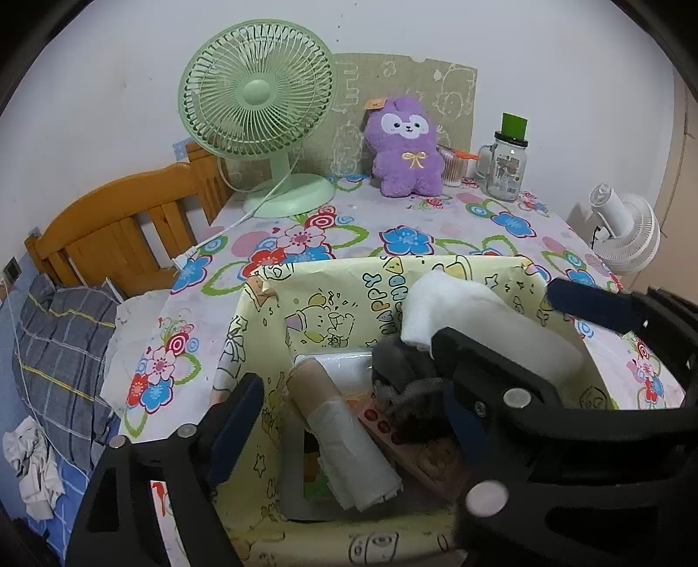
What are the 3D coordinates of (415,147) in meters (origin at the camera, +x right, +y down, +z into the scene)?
(0.113, -0.280, 0.410)

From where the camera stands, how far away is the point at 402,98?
422mm

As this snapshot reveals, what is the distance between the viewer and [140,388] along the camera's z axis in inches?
7.90

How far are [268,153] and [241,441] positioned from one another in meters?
0.38

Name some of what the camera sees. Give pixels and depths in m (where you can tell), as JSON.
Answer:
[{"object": "beige drawn-on cardboard sheet", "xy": [436, 87], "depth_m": 0.415}, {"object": "mint green desk fan", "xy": [257, 109], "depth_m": 0.257}, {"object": "white small fan", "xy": [624, 230]}, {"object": "flower-printed cloth", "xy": [393, 236], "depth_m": 0.363}, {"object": "orange wooden headboard", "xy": [126, 227], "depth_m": 0.511}, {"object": "grey plaid pillow", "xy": [61, 348]}]

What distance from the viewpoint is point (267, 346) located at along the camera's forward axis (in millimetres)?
159

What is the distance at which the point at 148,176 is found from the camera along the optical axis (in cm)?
43.7

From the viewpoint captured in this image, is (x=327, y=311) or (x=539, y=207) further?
(x=539, y=207)

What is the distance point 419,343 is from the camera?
12.8cm

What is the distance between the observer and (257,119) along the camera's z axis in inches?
10.58

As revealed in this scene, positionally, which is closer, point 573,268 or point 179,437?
point 179,437

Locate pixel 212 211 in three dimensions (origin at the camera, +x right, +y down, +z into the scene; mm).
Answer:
(-318, -212, 528)

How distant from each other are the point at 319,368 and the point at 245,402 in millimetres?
75

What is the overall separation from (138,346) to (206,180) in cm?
36.7

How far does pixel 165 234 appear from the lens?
0.56 m

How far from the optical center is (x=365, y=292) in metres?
0.17

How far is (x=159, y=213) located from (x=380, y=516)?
2.375 feet

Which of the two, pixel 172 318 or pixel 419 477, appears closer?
pixel 419 477
